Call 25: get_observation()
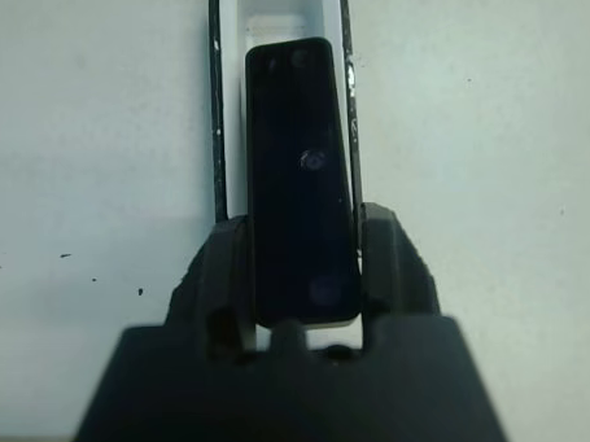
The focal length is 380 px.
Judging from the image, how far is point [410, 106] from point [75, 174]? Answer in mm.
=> 133
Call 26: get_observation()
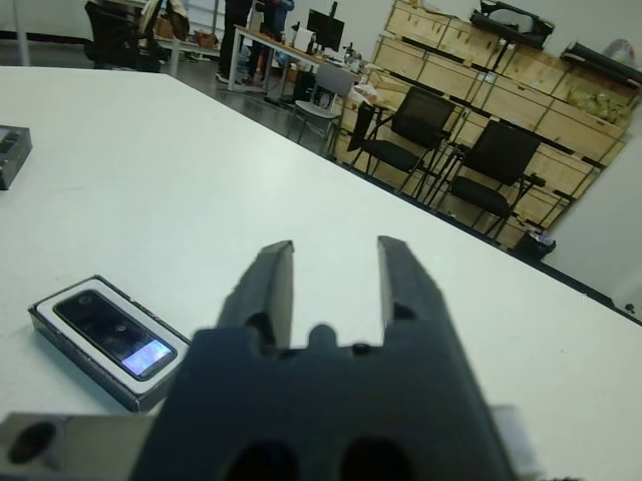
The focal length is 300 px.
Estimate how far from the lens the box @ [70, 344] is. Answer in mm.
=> 185
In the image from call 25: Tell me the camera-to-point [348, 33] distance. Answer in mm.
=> 139
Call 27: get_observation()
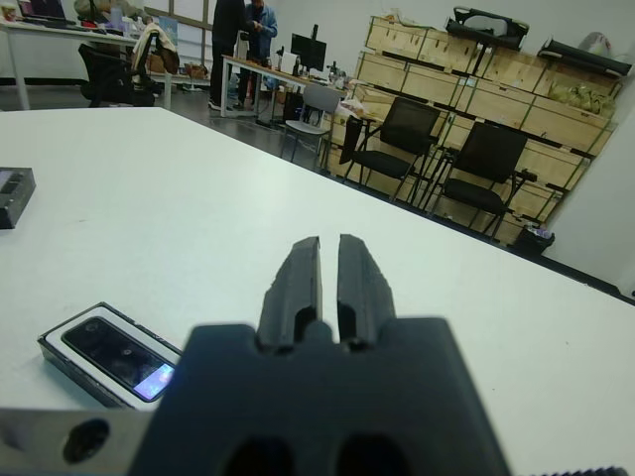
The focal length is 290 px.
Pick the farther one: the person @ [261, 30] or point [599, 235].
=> person @ [261, 30]
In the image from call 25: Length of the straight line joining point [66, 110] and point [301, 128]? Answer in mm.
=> 100
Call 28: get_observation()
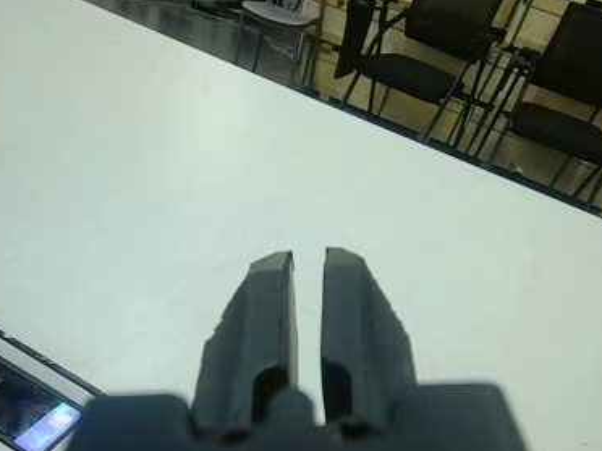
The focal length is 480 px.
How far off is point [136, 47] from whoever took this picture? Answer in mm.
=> 690
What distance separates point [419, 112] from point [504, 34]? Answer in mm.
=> 521
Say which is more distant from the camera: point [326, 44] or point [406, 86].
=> point [326, 44]
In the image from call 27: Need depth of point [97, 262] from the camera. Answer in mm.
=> 300
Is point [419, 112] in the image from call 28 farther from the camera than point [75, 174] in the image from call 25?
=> Yes.
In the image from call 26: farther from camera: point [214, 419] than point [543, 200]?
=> No.
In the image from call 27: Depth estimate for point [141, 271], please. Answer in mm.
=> 305
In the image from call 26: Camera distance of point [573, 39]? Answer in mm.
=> 2006
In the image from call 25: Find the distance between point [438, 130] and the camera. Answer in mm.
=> 155
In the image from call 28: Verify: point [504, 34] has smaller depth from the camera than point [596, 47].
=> No.
